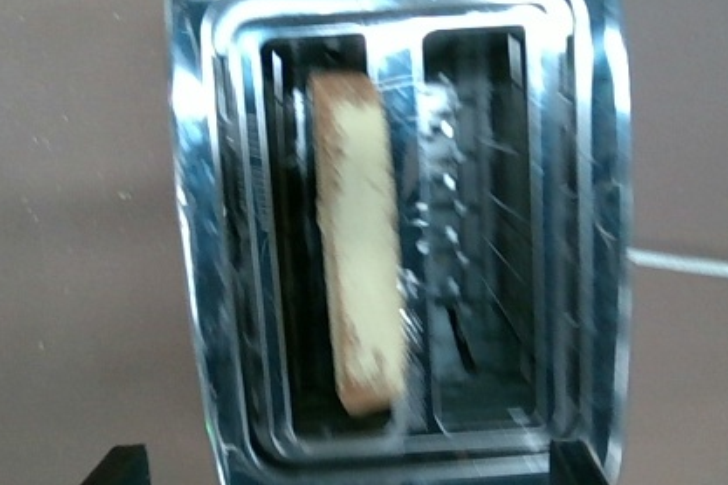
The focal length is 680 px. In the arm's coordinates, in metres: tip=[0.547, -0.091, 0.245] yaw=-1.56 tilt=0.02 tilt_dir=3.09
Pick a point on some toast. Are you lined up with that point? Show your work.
Toast: pixel (360, 241)
Going straight down, the gripper lands at: (360, 370)
Offset right in the picture ≈ 0.001 m
Offset up in the picture ≈ 0.043 m
Picture right, in the arm's axes = (cos(yaw), sin(yaw)) = (cos(-1.56), sin(-1.56)) = (0.011, -1.000)
Picture up, in the arm's axes = (-sin(yaw), cos(yaw)) = (1.000, 0.011)
Move = offset right × picture right + offset up × picture up = 0.001 × (0.011, -1.000) + 0.043 × (1.000, 0.011) = (0.043, -0.001) m
Goal = tip + move = (0.547, -0.091) + (0.043, -0.001) = (0.590, -0.092) m
Distance to move = √(0.043² + (-0.001)²) = 0.043 m
Lined up (within 0.02 m)? 0.043 ≥ 0.02, so no
